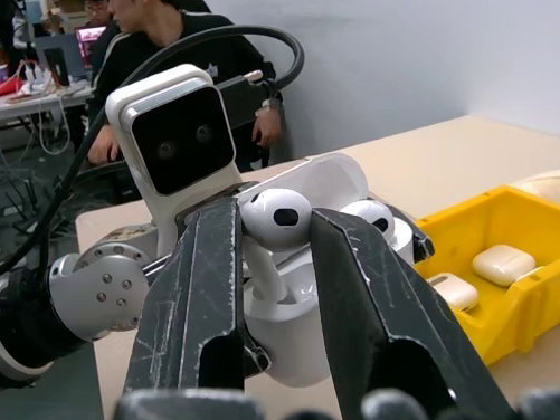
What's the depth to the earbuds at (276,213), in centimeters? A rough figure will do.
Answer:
10
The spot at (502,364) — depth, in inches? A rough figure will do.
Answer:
14
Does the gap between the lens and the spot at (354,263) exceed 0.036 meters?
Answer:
yes
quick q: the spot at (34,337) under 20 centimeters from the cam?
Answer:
no
